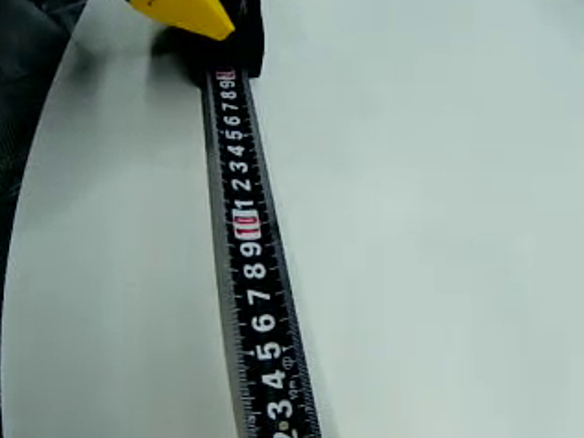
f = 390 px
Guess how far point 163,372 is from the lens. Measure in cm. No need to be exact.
about 13cm
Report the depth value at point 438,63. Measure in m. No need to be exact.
about 0.22m
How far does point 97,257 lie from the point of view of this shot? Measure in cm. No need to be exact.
about 16cm
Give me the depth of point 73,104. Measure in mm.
about 211mm
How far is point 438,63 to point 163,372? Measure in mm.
about 225mm
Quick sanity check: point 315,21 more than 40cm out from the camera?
no
